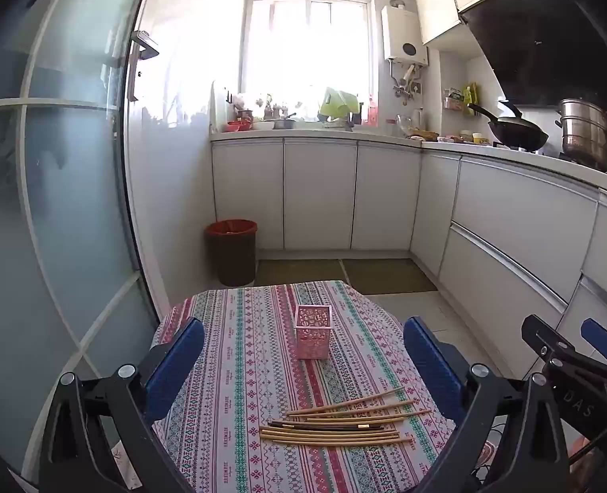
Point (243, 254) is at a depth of 1196 mm.
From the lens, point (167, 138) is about 698 mm away.
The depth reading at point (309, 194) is 1345 mm.
